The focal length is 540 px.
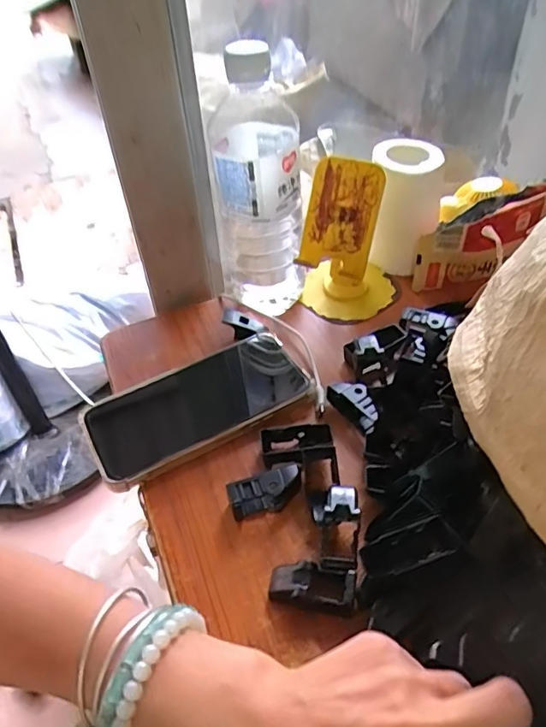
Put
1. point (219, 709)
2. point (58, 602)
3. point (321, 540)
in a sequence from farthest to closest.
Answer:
point (321, 540) → point (58, 602) → point (219, 709)

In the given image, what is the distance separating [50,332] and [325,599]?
99.2cm

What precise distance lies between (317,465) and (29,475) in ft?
2.891

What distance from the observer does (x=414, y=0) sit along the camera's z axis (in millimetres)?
1137

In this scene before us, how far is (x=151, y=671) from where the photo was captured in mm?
231

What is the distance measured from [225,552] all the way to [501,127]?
1.055 meters

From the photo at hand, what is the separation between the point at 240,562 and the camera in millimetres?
333

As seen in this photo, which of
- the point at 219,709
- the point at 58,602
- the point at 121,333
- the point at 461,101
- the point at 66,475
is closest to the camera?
the point at 219,709

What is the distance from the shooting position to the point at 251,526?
35.0cm

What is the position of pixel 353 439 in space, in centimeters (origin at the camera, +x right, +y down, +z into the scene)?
(6.1, 5.7, 40.9)

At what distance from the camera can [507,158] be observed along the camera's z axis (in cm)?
109.7

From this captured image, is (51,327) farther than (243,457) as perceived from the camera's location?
Yes

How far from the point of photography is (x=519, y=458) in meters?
0.243

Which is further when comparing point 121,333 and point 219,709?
point 121,333

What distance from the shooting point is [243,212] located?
42.7 cm

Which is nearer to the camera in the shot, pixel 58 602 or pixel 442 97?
pixel 58 602

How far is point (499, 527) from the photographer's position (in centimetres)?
27.3

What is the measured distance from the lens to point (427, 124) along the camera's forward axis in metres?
1.234

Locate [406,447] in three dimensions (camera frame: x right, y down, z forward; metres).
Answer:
(0.092, 0.058, 0.372)

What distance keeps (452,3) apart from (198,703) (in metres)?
1.265

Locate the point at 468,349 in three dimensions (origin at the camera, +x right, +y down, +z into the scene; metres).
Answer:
(0.110, -0.008, 0.303)

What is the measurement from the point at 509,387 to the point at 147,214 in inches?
13.03

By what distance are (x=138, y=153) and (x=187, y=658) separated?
37.4 centimetres
